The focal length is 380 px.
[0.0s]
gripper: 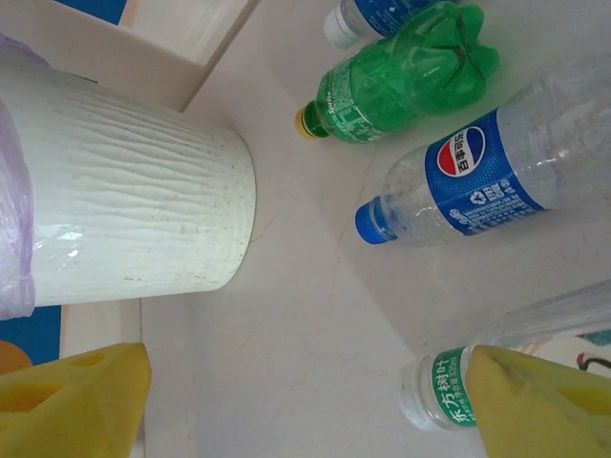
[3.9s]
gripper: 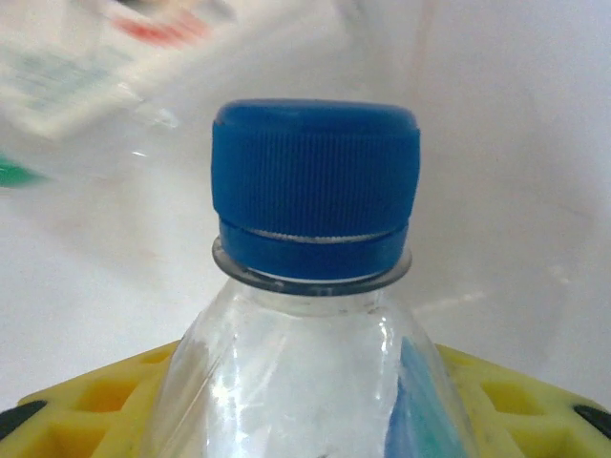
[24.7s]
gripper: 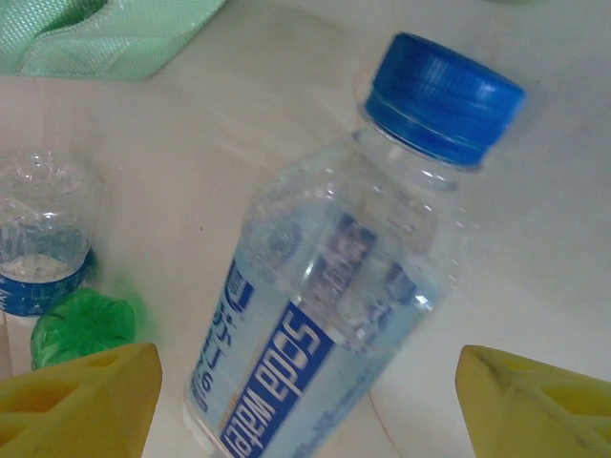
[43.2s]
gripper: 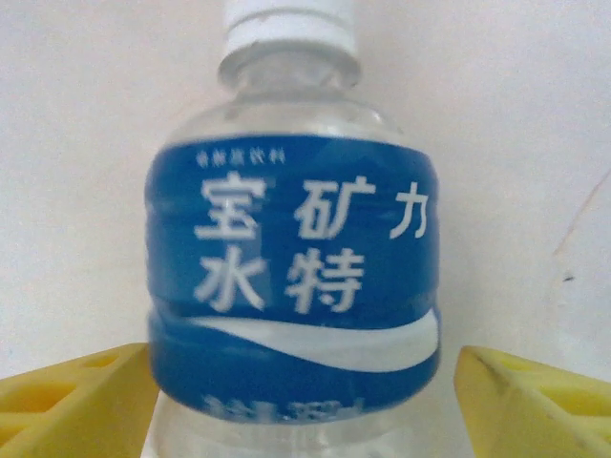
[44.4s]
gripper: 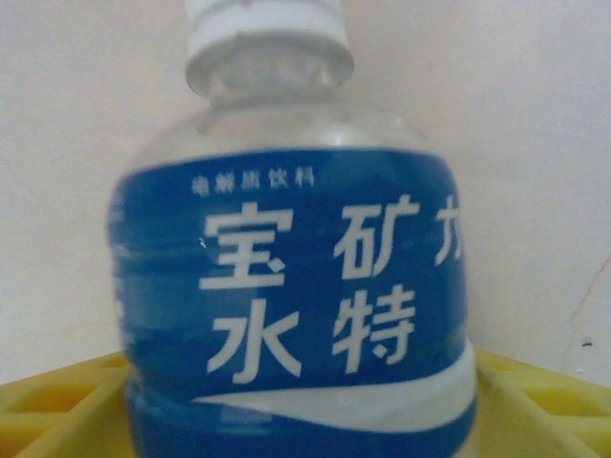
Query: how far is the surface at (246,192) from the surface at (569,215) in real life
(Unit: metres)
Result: It comes to 0.089 metres.
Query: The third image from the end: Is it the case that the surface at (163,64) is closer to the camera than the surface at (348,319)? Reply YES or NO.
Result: NO
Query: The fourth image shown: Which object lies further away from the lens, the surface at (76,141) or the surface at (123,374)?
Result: The surface at (76,141) is deeper.
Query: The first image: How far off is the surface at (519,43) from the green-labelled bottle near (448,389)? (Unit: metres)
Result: I get 0.203 metres.
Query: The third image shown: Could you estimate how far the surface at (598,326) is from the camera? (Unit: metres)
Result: I'd say 0.105 metres.
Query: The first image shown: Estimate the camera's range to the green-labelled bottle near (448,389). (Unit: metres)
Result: Approximately 0.189 metres.
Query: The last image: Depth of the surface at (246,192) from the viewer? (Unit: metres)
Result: 0.059 metres or so.
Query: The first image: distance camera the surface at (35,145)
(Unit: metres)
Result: 0.288 metres from the camera.
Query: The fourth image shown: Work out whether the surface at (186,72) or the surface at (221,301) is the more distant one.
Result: the surface at (186,72)
